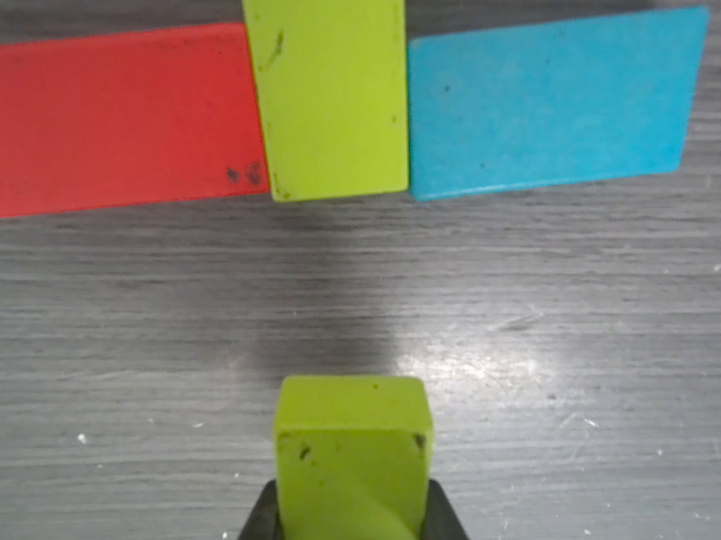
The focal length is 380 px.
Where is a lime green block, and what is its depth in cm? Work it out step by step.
Location: (375, 477)
Opposite edges: (279, 504), (425, 504)
Span in pixels = 425 − 279 = 146 px
Actual span ≈ 2.9 cm
Depth = focal length × actual span ÷ span in pixels = 380 × 2.9 ÷ 146 = 7.5 cm
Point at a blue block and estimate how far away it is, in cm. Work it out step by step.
Location: (561, 101)
Opposite edges: (409, 120), (694, 87)
Span in pixels = √((694 − 409)² + (120 − 87)²) = 287 px
Actual span ≈ 5.8 cm
Depth = focal length × actual span ÷ span in pixels = 380 × 5.8 ÷ 287 = 7.7 cm
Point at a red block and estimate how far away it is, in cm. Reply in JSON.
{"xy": [100, 120], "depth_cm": 7.7}
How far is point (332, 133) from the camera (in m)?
0.079
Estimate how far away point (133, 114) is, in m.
0.077
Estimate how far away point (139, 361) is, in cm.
11.0
